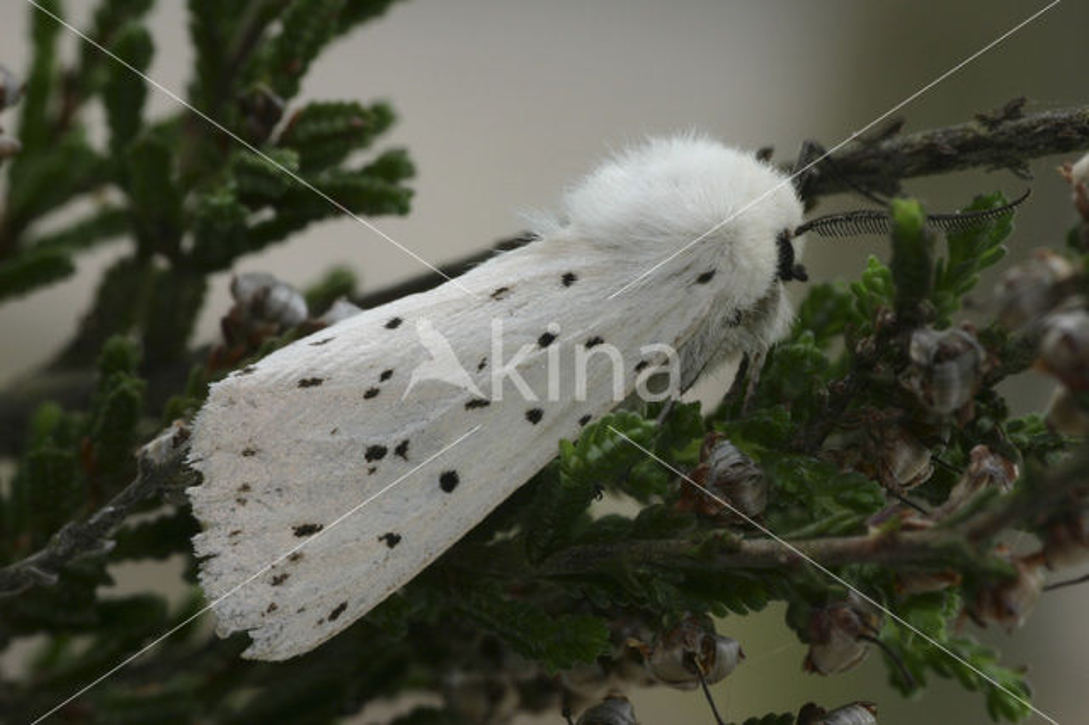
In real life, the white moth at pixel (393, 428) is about 2cm long.
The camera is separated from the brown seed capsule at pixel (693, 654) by 5cm.
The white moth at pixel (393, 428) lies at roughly 5cm from the camera.
